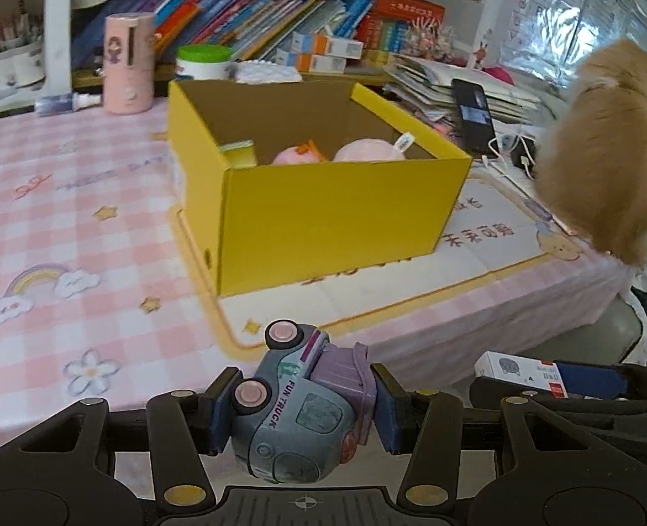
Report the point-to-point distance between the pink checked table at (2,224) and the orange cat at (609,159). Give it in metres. Estimated: 0.802 m.
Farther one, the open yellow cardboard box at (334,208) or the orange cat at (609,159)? It would be the orange cat.
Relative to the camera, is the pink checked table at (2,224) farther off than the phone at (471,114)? No
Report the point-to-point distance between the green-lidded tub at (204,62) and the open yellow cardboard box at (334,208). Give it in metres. It's about 0.431 m.
